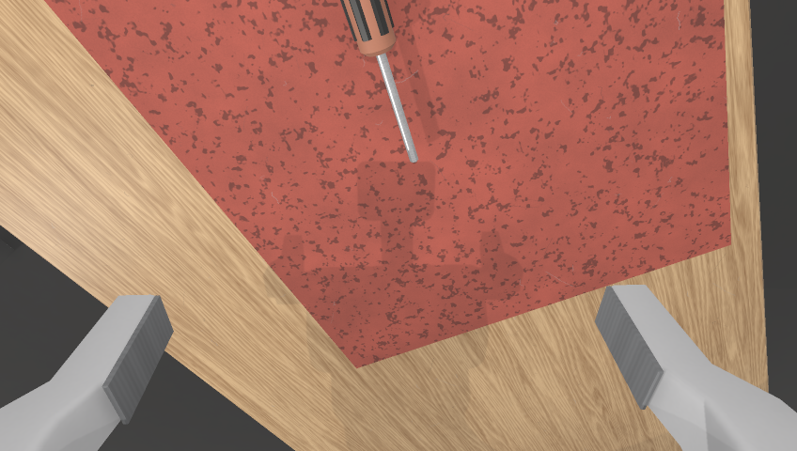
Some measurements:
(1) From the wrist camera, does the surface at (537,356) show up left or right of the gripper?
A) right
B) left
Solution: A
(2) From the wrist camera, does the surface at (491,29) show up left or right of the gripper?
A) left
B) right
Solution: B
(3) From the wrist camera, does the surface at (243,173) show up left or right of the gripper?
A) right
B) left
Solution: B
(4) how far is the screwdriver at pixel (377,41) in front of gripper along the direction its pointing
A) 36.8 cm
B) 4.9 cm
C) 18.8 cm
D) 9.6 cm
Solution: C
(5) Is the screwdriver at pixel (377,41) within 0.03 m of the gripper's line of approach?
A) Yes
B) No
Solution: A
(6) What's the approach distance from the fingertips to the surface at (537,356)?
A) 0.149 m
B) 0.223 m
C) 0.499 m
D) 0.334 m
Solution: B
